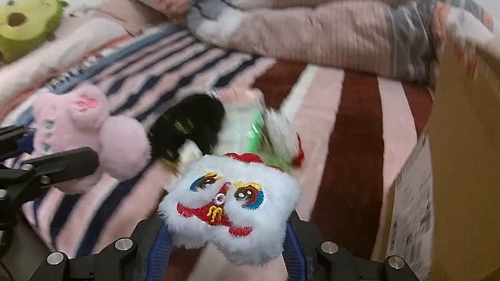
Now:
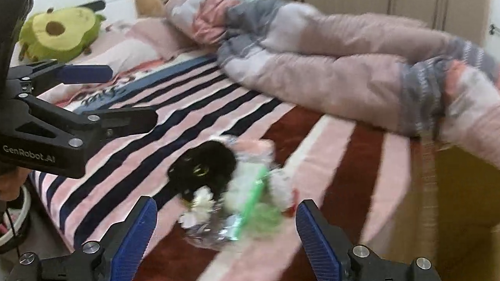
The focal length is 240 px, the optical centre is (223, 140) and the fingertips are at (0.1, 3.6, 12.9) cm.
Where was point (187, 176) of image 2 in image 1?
[169, 135]
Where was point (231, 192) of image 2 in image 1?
[224, 144]
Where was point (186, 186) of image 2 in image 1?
[168, 146]
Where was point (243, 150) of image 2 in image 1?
[230, 101]
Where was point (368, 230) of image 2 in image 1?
[389, 170]
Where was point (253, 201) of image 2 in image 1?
[252, 151]
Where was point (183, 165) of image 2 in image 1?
[164, 124]
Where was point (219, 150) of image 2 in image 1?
[204, 102]
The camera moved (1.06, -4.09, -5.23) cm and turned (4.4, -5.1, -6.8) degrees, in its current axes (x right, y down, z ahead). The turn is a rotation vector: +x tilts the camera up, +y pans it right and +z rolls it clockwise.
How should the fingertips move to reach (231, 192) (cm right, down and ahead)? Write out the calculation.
In image 1: (224, 144)
Lens distortion: small
With the camera's turn undone = (224, 144) rotated by (-4.4, 5.1, 6.8) degrees = (244, 164)
Shift in y = 164 - 192 = -28 px
Pixels from centre = 164 - 140 = 24 px
Depth = (focal length * move down - pixels from centre * move ahead) / shift = (240 * (-4.09) - 24 * (-5.23)) / (-28) = (-981.6 - (-125.52)) / (-28) = -856.08 / (-28) = 30.6 cm
Right of the camera ~ 1.1 cm
Down from the camera ~ 6.8 cm
From the fingertips = (right, down, depth) - fingertips = (1.1, 6.8, 30.6) - (0.1, 3.6, 12.9) = (1.0, 3.2, 17.7) cm
Would closing now pinch that exact spot? no
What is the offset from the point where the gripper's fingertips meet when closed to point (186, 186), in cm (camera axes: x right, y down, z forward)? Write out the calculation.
In image 1: (168, 146)
Lens distortion: small
With the camera's turn undone = (168, 146) rotated by (-4.4, 5.1, 6.8) degrees = (188, 159)
Shift in y = 159 - 186 = -27 px
Pixels from centre = 159 - 140 = 19 px
Depth = (focal length * move down - pixels from centre * move ahead) / shift = (240 * (-4.09) - 19 * (-5.23)) / (-27) = (-981.6 - (-99.37)) / (-27) = -882.23 / (-27) = 32.7 cm
Right of the camera ~ -5.1 cm
Down from the camera ~ 6.5 cm
From the fingertips = (right, down, depth) - fingertips = (-5.1, 6.5, 32.7) - (0.1, 3.6, 12.9) = (-5.2, 2.9, 19.8) cm
Would closing now pinch that exact spot? no
